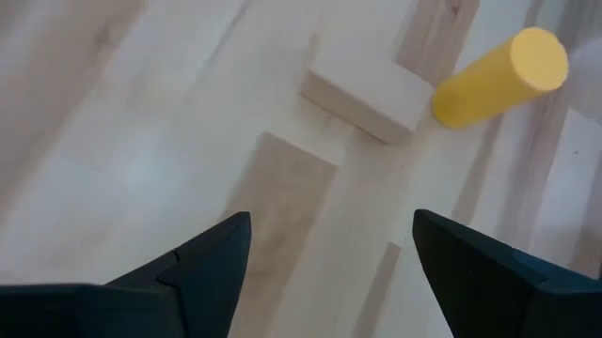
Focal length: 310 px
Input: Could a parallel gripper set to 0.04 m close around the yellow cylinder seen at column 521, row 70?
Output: Yep
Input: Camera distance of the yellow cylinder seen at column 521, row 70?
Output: That's 0.131 m.
